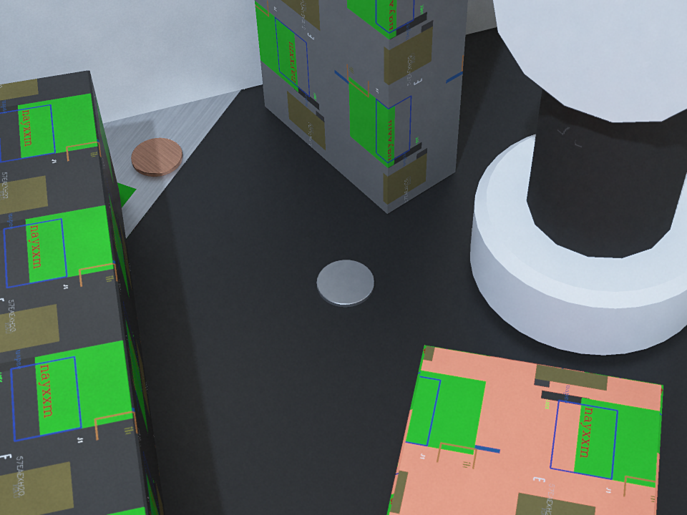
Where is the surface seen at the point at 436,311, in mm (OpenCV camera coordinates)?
(34, 20, 433)

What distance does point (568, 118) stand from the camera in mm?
366

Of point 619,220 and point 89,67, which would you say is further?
point 89,67

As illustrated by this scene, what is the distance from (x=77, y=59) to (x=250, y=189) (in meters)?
0.09

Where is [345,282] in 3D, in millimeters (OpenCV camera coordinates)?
(1, 9, 440)

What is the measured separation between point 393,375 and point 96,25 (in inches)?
7.30

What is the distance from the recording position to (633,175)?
1.217 ft

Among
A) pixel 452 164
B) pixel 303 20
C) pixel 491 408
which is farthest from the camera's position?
pixel 452 164

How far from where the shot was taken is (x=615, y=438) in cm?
35.9

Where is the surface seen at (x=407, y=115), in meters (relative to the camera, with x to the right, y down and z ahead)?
(0.024, -0.053, 0.431)

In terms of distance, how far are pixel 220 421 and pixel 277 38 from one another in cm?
15.8

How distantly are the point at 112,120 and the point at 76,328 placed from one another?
17.5 centimetres

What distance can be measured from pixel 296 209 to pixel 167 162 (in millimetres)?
60

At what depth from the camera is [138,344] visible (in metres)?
0.41

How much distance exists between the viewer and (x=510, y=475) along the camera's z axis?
0.35 meters

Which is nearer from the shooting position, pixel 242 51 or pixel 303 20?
pixel 303 20

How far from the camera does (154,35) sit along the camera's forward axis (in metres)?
0.48

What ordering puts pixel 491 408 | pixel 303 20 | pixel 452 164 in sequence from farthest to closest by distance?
pixel 452 164
pixel 303 20
pixel 491 408

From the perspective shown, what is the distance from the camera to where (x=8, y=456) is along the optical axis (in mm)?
321

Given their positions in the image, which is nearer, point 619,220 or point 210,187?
point 619,220

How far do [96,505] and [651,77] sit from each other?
19.1 cm

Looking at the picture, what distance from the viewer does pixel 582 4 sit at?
1.040 ft

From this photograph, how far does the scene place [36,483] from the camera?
315mm
